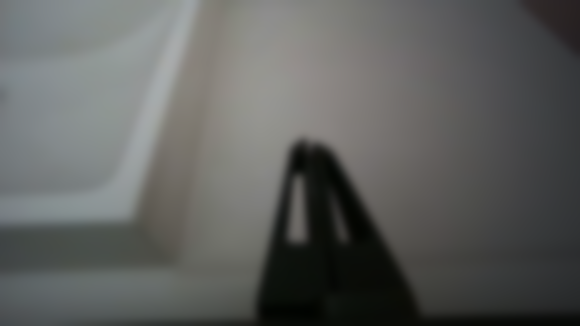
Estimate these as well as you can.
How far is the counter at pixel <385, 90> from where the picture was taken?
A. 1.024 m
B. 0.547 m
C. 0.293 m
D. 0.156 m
C
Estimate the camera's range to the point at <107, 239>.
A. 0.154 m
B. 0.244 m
A
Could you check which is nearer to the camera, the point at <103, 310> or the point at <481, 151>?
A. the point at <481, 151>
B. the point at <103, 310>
B
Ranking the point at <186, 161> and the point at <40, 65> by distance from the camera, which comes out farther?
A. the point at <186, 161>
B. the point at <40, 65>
B
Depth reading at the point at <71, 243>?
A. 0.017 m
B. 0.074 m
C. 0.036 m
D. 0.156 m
D
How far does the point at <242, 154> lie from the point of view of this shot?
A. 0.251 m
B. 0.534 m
A
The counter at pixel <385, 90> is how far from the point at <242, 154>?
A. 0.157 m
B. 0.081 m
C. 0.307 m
A
